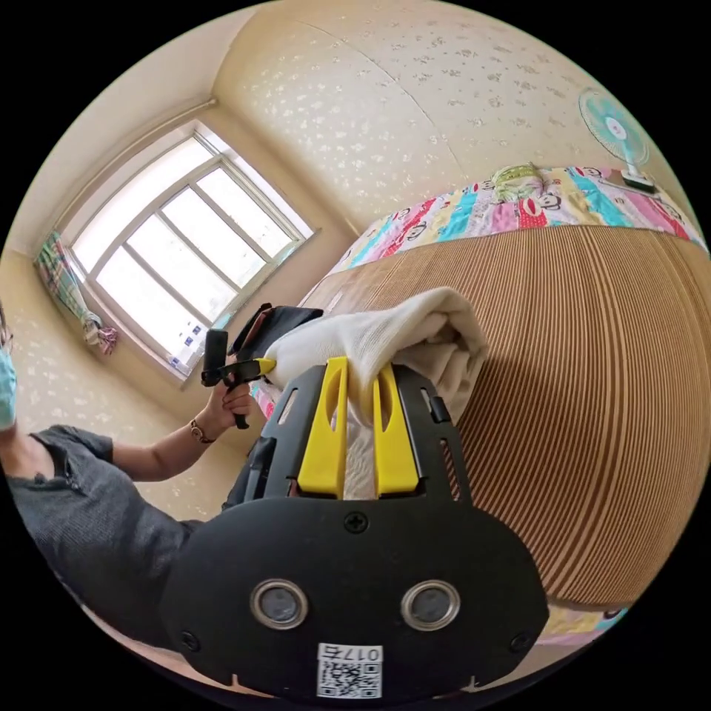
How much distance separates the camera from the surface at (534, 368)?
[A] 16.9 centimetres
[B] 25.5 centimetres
B
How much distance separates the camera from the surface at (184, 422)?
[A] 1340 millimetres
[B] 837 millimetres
A
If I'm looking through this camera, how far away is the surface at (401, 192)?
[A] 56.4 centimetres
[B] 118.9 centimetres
B
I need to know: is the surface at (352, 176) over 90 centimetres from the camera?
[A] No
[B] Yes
B
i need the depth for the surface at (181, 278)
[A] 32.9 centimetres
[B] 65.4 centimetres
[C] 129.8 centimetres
C
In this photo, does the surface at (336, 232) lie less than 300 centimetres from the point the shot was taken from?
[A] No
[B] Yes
B
